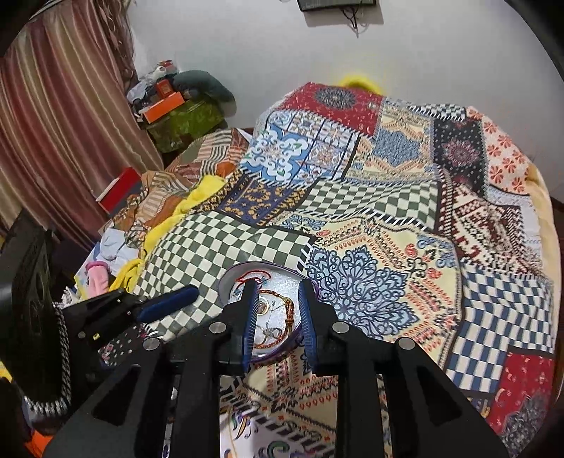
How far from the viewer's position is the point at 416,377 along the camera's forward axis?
0.05 meters

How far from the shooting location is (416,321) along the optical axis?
14.4 centimetres

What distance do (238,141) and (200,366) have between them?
94.0cm

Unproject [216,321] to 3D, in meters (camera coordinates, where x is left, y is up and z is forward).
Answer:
(0.023, -0.035, 0.079)

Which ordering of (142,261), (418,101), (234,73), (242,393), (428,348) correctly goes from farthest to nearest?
(234,73) > (418,101) > (142,261) > (242,393) > (428,348)

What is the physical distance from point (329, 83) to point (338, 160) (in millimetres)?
994

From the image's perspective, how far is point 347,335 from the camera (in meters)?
0.07

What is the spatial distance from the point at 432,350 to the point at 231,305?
161mm

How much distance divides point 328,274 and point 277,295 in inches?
2.25

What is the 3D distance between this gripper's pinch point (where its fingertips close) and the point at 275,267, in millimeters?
84

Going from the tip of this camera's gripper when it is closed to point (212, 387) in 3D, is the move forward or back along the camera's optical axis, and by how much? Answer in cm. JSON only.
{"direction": "back", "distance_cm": 7.9}

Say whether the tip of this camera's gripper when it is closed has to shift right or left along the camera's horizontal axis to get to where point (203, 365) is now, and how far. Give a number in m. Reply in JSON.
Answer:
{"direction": "left", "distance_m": 0.023}

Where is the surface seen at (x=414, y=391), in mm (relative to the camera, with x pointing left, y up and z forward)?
(-42, -48, 43)

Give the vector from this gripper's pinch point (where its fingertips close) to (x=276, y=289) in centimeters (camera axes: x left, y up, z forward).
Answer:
(0.0, -1.7, 7.6)

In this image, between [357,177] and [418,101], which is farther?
[418,101]

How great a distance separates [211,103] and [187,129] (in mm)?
299

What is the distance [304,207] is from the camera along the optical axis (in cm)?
31.9

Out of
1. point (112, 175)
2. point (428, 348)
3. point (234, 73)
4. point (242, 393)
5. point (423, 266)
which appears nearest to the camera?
point (428, 348)

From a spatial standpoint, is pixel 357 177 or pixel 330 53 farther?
pixel 330 53

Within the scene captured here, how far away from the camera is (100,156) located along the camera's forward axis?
1216mm

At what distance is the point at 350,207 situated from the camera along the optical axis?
11.34 inches

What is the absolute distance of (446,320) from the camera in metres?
0.13

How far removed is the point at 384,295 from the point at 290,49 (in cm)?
135.8

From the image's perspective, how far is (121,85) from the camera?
1123 mm

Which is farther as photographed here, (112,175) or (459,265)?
(112,175)

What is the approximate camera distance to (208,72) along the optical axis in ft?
4.09

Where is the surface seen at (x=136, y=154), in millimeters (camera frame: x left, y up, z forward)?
(1113, 635, 1422)
